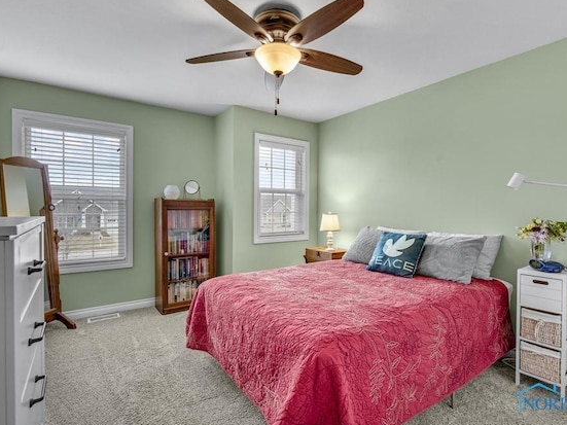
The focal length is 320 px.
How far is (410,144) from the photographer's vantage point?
3.40m

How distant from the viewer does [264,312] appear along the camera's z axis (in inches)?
71.8

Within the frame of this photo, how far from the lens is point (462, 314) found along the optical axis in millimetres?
1995

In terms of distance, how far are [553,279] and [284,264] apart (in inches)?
119

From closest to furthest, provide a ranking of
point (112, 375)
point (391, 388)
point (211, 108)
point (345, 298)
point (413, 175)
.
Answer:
point (391, 388), point (345, 298), point (112, 375), point (413, 175), point (211, 108)

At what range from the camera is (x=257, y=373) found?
1734 mm

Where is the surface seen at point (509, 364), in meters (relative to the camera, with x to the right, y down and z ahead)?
(1.81, 1.21, 2.44)

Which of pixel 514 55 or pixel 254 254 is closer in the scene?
pixel 514 55

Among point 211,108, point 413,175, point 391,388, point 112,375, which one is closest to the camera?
point 391,388

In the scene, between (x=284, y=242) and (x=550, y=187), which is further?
(x=284, y=242)

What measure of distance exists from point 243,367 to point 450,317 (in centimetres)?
129

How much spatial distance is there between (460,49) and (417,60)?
1.08 feet

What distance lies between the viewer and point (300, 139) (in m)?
4.57

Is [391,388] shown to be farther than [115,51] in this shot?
No

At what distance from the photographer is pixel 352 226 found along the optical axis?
13.6 ft

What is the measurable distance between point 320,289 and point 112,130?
3052mm

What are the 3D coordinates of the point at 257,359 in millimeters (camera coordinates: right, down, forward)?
(-137, 803, 1741)

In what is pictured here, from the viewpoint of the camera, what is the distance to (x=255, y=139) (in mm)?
4134

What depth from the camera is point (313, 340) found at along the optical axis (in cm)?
146

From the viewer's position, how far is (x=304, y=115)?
436 cm

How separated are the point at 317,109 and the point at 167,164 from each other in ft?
6.68

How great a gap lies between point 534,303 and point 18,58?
4.45 meters

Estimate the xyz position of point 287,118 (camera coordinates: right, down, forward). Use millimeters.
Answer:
(65, -1307, 4440)
